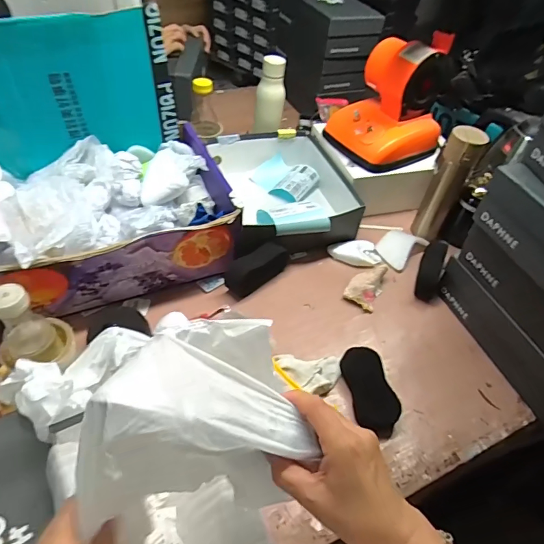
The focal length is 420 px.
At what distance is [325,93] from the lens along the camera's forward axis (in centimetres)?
111.4

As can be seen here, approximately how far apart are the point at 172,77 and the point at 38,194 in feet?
1.582

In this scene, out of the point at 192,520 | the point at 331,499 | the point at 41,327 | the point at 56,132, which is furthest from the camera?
the point at 56,132

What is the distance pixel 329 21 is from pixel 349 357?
0.805 m

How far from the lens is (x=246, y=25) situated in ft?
7.838

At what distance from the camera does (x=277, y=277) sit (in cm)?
80.9

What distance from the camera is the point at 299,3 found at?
107.8 cm

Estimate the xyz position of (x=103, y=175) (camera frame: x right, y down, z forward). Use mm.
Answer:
(-305, -175, 770)

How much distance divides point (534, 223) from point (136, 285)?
0.601 meters

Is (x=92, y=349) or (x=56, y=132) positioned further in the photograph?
(x=56, y=132)

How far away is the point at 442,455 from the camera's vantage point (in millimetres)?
590

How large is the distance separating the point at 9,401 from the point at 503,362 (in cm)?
72.7

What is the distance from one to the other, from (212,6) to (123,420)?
2.698m

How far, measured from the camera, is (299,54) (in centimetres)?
118.1

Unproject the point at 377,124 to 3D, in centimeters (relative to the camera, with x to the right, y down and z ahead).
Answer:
(21.4, -29.8, 85.6)

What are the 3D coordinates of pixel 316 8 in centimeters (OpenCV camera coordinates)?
(10.9, -63.9, 102.9)

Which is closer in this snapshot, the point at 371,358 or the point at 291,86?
the point at 371,358

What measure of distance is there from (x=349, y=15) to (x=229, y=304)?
2.579 feet

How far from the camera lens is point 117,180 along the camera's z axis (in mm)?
773

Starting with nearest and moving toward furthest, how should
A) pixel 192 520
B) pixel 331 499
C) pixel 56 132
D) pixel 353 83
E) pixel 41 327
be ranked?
pixel 331 499, pixel 192 520, pixel 41 327, pixel 56 132, pixel 353 83

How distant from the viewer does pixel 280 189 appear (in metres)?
0.952

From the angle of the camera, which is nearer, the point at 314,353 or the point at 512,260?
the point at 512,260

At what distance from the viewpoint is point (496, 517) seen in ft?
3.447
